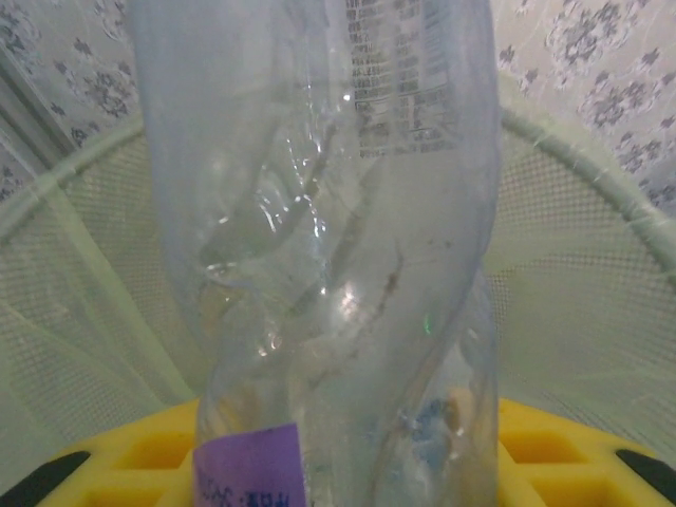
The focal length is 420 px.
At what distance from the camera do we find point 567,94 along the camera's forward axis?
1.190ft

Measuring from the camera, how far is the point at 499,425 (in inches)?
2.76

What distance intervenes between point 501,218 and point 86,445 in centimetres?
19.1

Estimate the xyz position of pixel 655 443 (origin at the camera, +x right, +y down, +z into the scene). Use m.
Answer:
(0.111, 0.067, 0.146)

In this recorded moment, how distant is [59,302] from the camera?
6.93 inches

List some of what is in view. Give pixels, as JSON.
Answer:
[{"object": "clear crumpled plastic bottle", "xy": [317, 232]}]

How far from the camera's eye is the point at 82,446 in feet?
0.217

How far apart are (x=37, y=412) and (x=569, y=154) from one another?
0.791 ft

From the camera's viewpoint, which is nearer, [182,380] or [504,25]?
[182,380]

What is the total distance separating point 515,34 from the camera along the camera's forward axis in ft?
1.045

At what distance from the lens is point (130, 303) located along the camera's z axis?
215mm

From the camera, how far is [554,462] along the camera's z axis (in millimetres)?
70

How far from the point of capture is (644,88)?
0.356m

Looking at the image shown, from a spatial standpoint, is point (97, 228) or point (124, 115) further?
point (124, 115)

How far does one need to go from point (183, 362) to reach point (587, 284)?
234mm

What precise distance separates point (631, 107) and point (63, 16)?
0.482 m

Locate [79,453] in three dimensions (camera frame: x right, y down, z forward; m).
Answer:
(-0.041, 0.031, 0.063)

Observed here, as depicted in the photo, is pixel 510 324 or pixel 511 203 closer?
pixel 511 203
